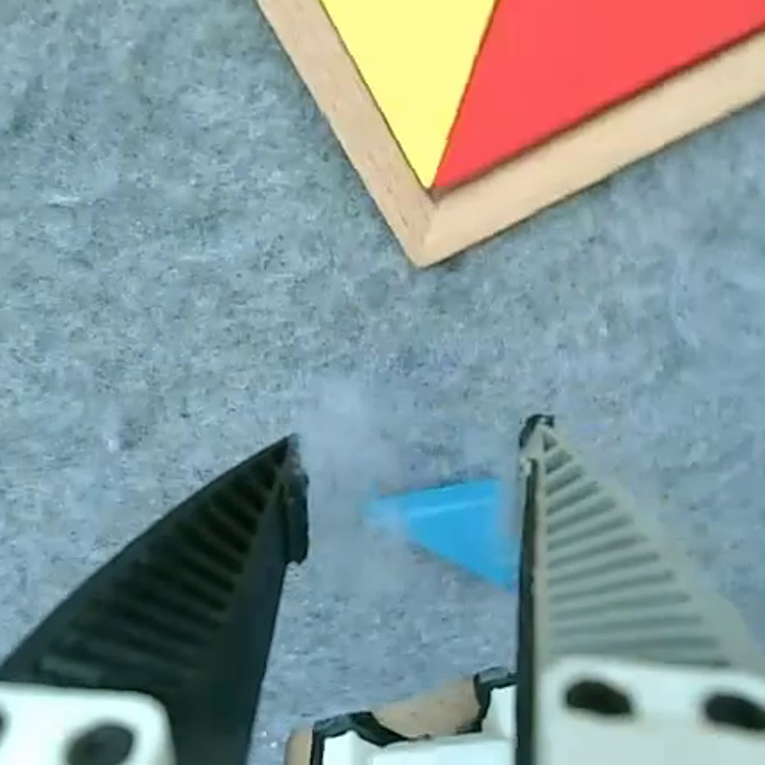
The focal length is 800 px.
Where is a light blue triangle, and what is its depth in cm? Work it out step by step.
Pixel: (460, 520)
Opposite edges: (437, 554), (472, 480)
Apparent span = sqrt((472 - 437)^2 + (554 - 480)^2) = 82 px
Real span: about 2.1 cm
Distance = focal length * real span / apparent span = 800 * 2.1 / 82 = 20.5 cm
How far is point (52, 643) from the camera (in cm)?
8.5
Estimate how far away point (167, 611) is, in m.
0.091
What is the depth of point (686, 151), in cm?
16.1
